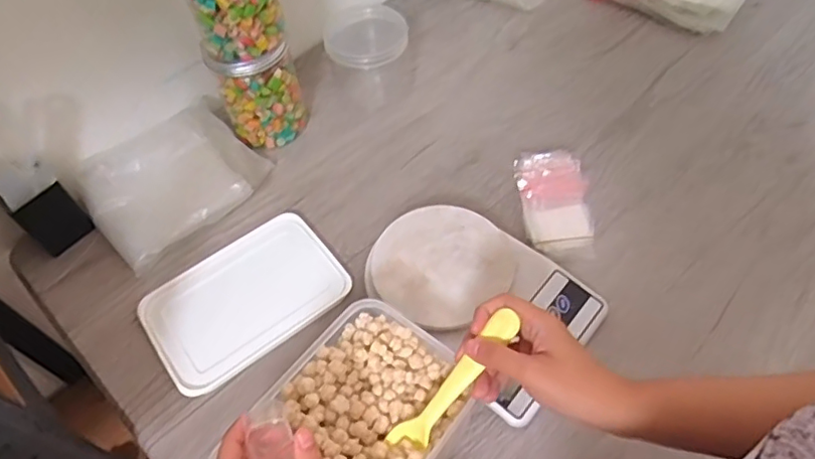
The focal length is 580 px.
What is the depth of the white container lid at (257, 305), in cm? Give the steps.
Endpoints: (158, 357), (326, 245)
True span ≈ 20.2 cm
Span in the image = √((326 - 158)² + (357 - 245)²) = 202 px
Depth = focal length · true span / span in the image = 580 · 20.2 / 202 = 58.0 cm
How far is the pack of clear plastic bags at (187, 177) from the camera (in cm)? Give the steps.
Endpoints: (95, 226), (234, 132)
True span ≈ 18.5 cm
Span in the image = √((234 - 95)² + (226 - 132)²) = 168 px
Depth = focal length · true span / span in the image = 580 · 18.5 / 168 = 63.9 cm
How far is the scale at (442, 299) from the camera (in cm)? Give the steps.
Endpoints: (406, 211), (584, 344)
True span ≈ 21.0 cm
Span in the image = √((584 - 406)² + (344 - 211)²) = 222 px
Depth = focal length · true span / span in the image = 580 · 21.0 / 222 = 54.9 cm
